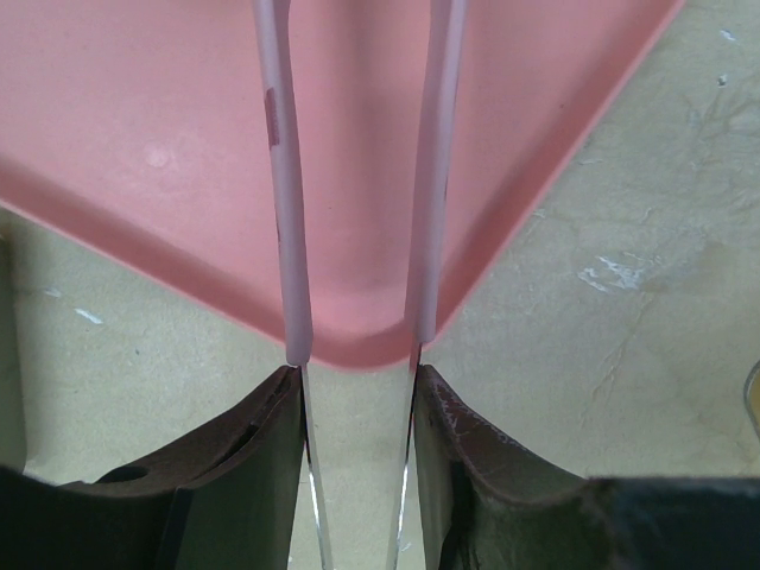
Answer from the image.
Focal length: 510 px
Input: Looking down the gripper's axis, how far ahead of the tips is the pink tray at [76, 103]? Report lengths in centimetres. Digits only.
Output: 6.3
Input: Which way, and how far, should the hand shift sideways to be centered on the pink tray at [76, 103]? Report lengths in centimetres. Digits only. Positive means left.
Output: 8.6
